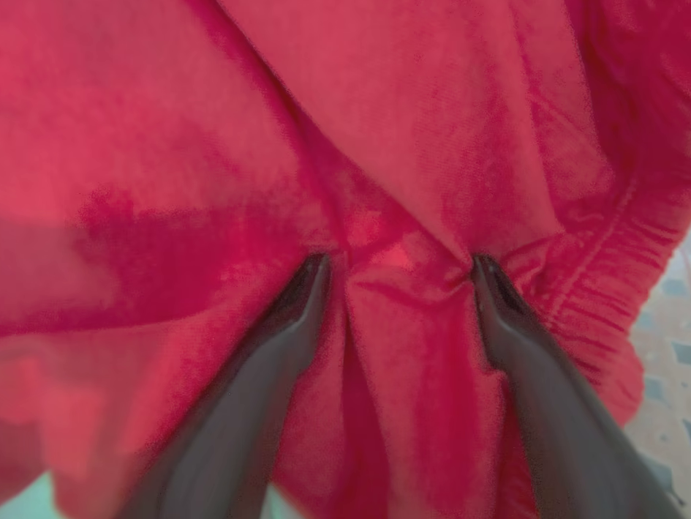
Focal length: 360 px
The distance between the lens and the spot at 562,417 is 6.1 centimetres.
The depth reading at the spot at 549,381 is 6.6 centimetres.
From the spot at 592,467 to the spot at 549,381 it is 1.6 centimetres.
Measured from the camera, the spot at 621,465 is 5.1 centimetres away.
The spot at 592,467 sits 5.3 centimetres from the camera.
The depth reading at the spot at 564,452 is 5.7 centimetres.
